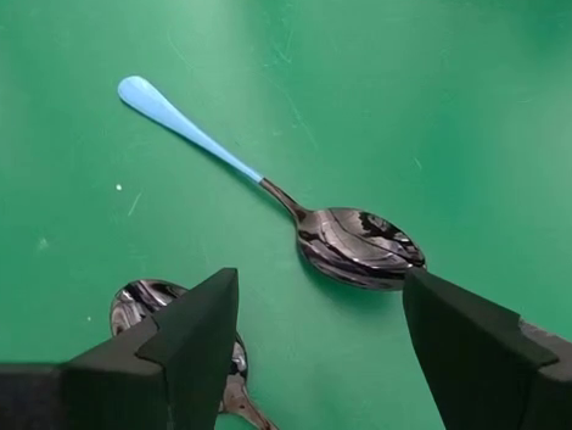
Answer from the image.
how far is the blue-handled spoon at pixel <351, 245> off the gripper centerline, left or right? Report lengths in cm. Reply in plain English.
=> Roughly 1.9 cm to the right for the blue-handled spoon at pixel <351, 245>.
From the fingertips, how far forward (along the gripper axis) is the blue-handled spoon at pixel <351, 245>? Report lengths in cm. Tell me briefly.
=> Roughly 6.7 cm ahead of the tips.
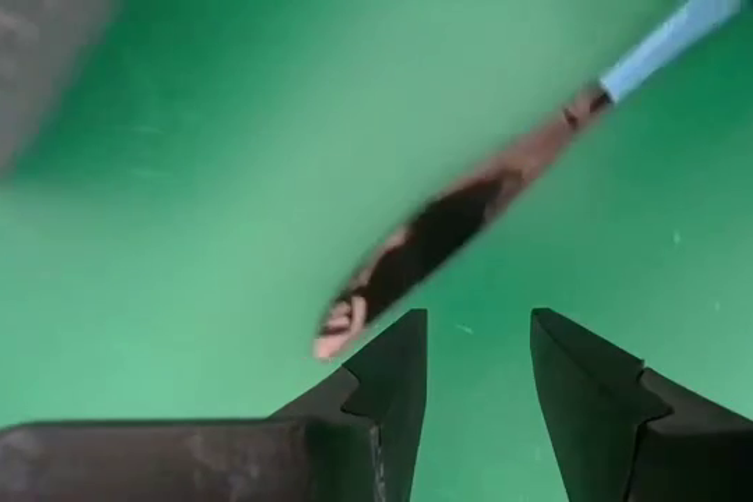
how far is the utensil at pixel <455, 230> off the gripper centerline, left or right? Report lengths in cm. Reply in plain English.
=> Roughly 0.7 cm to the left for the utensil at pixel <455, 230>.
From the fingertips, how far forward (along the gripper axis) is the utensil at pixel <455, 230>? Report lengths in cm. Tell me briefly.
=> Roughly 4.6 cm ahead of the tips.
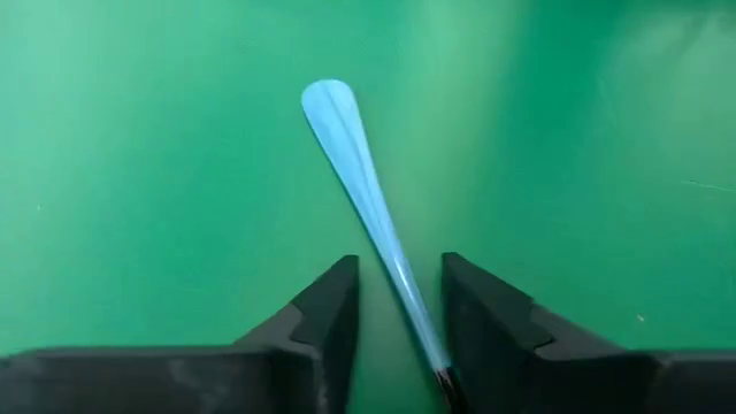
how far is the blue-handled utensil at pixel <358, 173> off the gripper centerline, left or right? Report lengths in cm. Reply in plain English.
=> Roughly 1.4 cm to the left for the blue-handled utensil at pixel <358, 173>.
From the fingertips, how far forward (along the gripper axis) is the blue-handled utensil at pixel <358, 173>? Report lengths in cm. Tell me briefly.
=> Roughly 1.1 cm ahead of the tips.
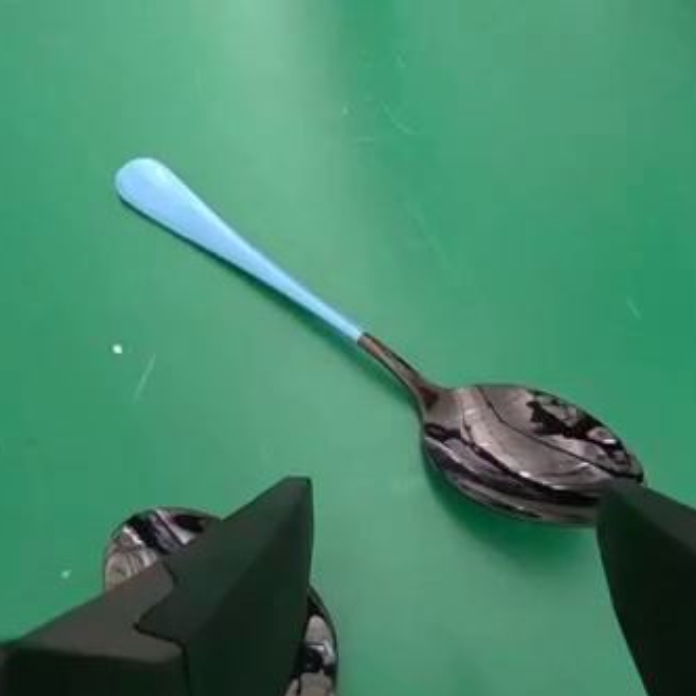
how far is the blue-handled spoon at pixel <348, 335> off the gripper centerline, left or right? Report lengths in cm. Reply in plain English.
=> Roughly 2.5 cm to the left for the blue-handled spoon at pixel <348, 335>.
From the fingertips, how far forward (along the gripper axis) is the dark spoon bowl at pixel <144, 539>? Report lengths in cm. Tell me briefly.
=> Roughly 3.4 cm ahead of the tips.
